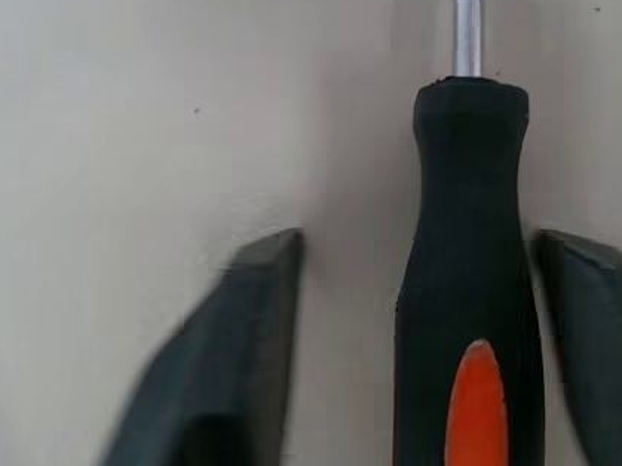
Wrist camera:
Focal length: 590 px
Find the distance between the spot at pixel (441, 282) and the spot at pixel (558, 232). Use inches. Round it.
1 inch
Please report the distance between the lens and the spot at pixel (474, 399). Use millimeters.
82 millimeters
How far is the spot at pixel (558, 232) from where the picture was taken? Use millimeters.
99 millimeters
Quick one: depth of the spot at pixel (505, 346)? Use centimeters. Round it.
8 centimeters
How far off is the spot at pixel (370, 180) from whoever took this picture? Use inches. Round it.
4 inches
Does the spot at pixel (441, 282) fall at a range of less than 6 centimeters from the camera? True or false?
False
